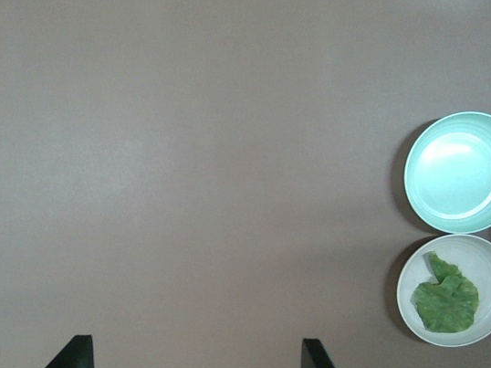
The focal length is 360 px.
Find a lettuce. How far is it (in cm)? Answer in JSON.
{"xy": [445, 299], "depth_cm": 61.2}
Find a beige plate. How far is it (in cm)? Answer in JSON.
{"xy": [482, 259], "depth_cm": 60.5}
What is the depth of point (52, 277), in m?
0.626
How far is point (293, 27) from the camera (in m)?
0.576
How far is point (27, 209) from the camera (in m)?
0.613
